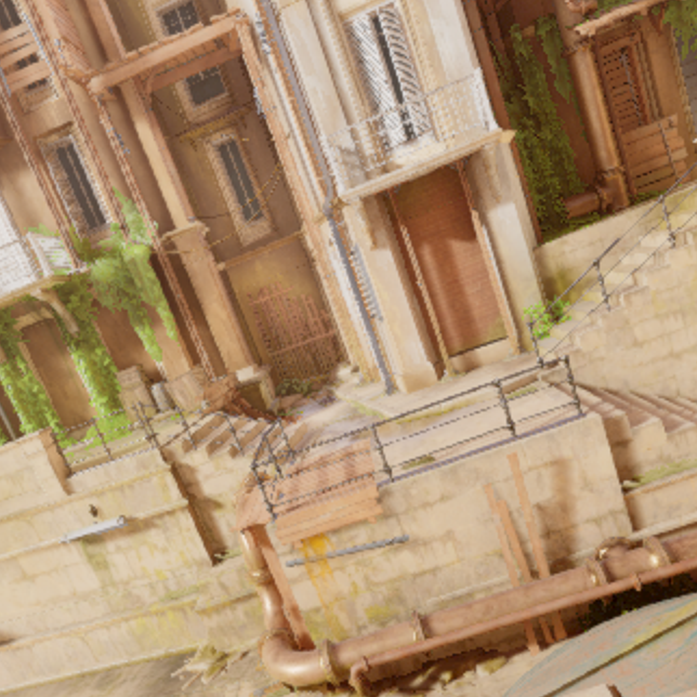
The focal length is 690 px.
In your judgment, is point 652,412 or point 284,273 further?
point 284,273

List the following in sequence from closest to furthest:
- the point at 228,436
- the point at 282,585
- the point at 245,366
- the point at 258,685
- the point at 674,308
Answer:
1. the point at 282,585
2. the point at 258,685
3. the point at 674,308
4. the point at 228,436
5. the point at 245,366

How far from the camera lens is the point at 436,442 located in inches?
473

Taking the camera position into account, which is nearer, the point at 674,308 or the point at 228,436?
the point at 674,308

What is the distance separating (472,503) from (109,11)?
54.6 feet

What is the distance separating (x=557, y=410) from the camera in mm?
11411

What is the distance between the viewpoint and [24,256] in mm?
19694

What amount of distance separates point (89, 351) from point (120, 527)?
695cm

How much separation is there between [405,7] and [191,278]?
28.0ft

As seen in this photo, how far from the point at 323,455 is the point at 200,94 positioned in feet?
42.1

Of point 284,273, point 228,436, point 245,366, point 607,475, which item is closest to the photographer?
point 607,475

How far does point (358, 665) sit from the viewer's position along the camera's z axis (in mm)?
9880

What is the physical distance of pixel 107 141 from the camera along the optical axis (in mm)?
19618

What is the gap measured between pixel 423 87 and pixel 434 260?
139 inches

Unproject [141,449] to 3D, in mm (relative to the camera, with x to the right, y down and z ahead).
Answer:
(-4656, 2315, 15216)

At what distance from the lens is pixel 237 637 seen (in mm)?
13831

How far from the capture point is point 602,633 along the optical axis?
910 centimetres

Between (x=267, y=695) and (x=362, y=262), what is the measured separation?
30.3 ft

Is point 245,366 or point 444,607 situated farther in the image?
point 245,366

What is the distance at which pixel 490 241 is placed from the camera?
51.2 ft

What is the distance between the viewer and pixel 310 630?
427 inches

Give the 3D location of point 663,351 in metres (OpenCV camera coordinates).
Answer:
(5.92, 0.16, 13.43)

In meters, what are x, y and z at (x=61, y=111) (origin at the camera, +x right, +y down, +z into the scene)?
(-7.75, -6.20, 19.54)
